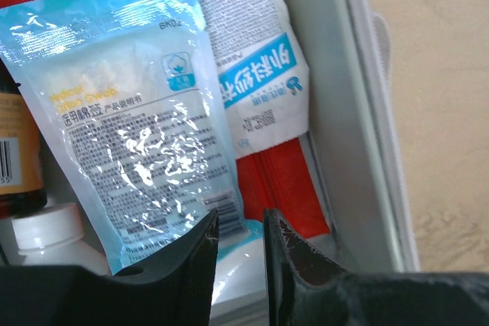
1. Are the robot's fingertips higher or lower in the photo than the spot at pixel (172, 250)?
higher
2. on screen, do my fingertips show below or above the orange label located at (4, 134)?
below
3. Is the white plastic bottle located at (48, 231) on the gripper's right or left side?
left
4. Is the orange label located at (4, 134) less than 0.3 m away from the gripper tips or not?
yes
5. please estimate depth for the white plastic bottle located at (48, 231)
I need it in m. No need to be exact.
0.15
